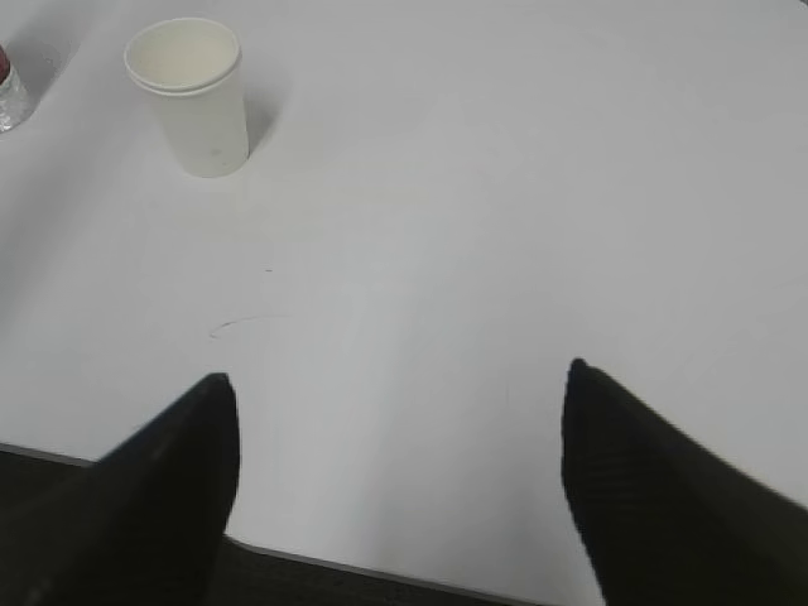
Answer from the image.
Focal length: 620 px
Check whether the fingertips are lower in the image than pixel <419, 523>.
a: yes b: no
b

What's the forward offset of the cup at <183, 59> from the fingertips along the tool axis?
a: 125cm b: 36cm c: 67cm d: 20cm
b

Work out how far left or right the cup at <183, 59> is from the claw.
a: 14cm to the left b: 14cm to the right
a

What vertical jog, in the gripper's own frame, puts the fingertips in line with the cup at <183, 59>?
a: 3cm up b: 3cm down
a

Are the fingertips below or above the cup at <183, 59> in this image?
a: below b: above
a

